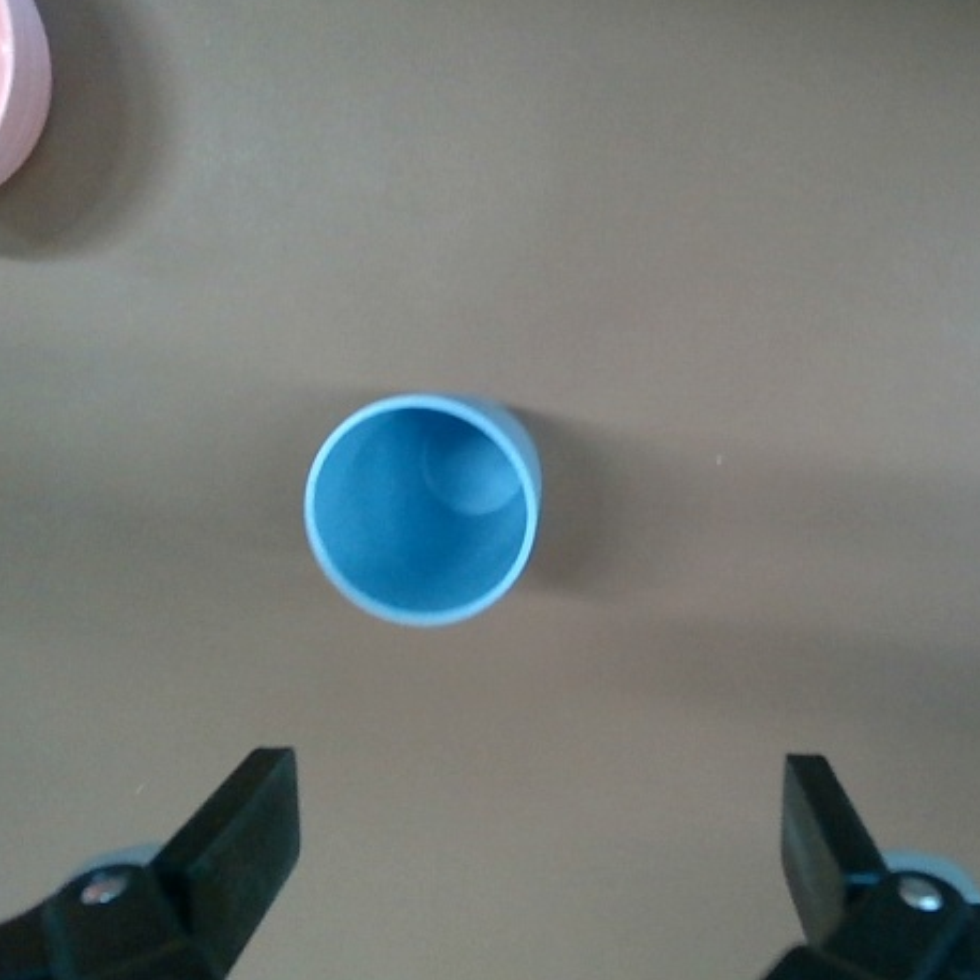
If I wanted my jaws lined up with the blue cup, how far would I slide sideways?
6.9 cm to the left to line up with the blue cup.
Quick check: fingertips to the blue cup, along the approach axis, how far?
Something like 21.9 cm.
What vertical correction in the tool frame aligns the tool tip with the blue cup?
Move 2.9 cm up.
